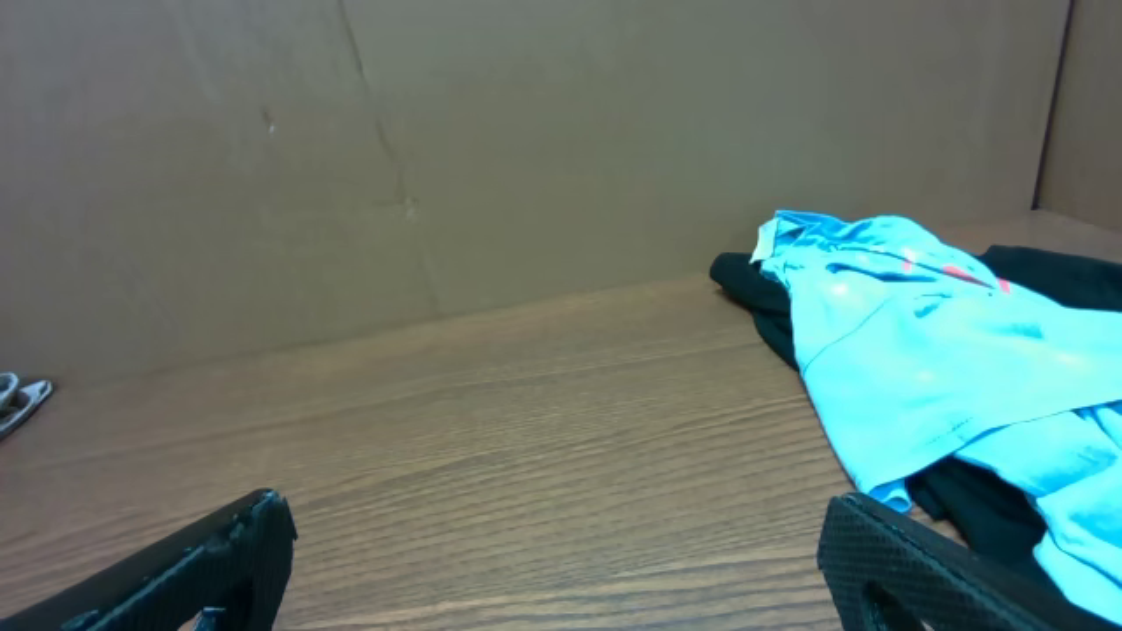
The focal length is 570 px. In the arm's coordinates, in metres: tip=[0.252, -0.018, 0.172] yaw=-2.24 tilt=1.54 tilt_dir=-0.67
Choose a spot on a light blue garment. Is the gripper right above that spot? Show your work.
Light blue garment: pixel (952, 365)
Spot straight below the gripper: below the picture
Error right in the picture ≈ 0.212 m
Error up in the picture ≈ 0.217 m
Picture right, in the arm's axes = (cos(yaw), sin(yaw)) = (cos(-2.24), sin(-2.24)) = (-0.620, -0.784)
Picture up, in the arm's axes = (-sin(yaw), cos(yaw)) = (0.784, -0.620)
Move = error right × picture right + error up × picture up = 0.212 × (-0.620, -0.784) + 0.217 × (0.784, -0.620) = (0.039, -0.301) m
Target = tip + move = (0.252, -0.018) + (0.039, -0.301) = (0.291, -0.319) m
Length of the move = √(0.039² + (-0.301)²) = 0.304 m
Lined up (within 0.02 m)? 0.304 ≥ 0.02, so no
